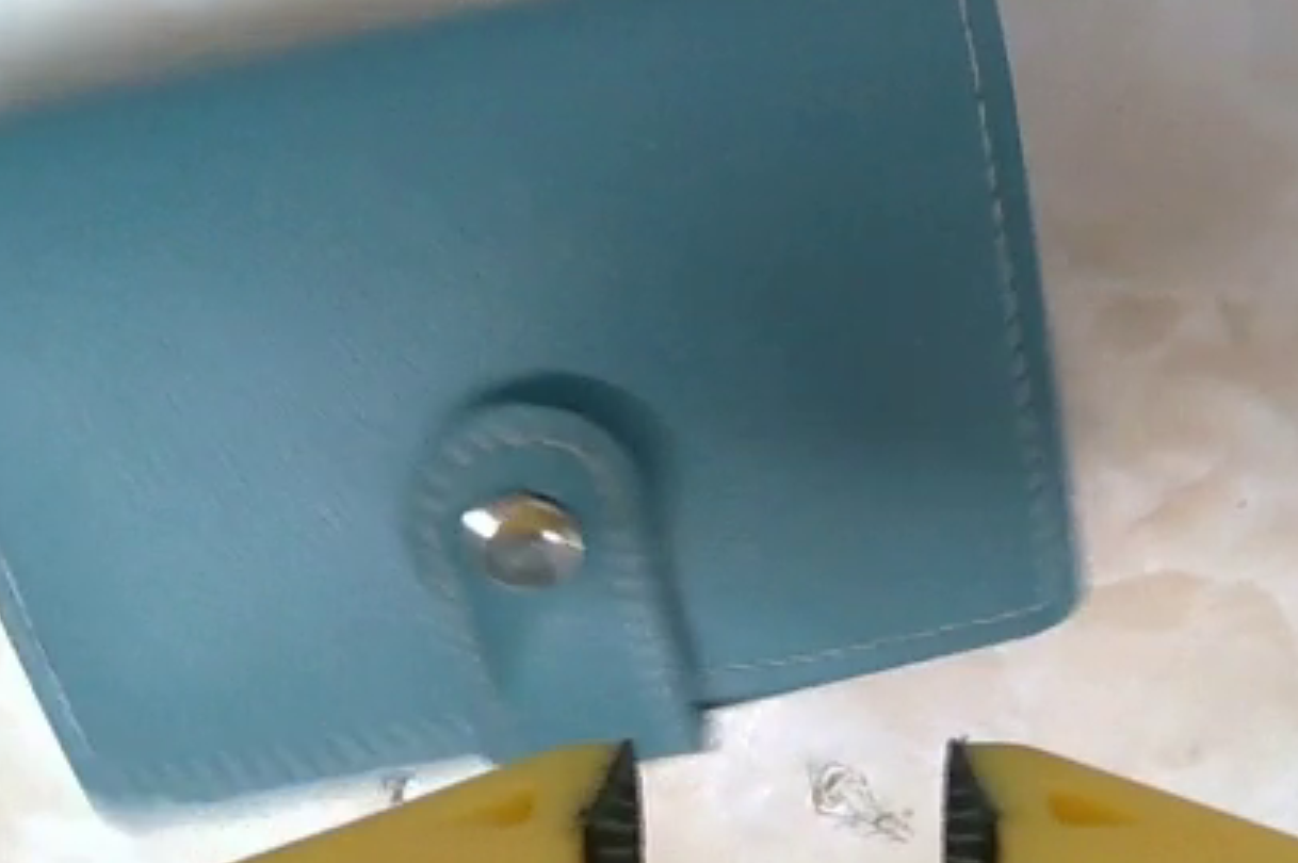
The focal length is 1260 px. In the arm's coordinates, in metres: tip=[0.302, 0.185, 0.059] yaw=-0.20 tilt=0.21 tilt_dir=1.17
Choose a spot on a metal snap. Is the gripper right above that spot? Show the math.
Metal snap: pixel (522, 541)
Going straight down, the gripper lands at: (778, 607)
Error right in the image: about -0.025 m
Error up in the image: about 0.009 m
Image right, in the arm's axes = (cos(yaw), sin(yaw)) = (cos(-0.20), sin(-0.20)) = (0.980, -0.199)
Image up, in the arm's axes = (-sin(yaw), cos(yaw)) = (0.199, 0.980)
Move = error right * image right + error up * image up = -0.025 * (0.980, -0.199) + 0.009 * (0.199, 0.980) = (-0.023, 0.014) m
Target = tip + move = (0.302, 0.185) + (-0.023, 0.014) = (0.279, 0.199) m
Distance to move = sqrt((-0.023)^2 + 0.014^2) = 0.027 m
Lined up (within 0.02 m)? 0.027 >= 0.02, so no
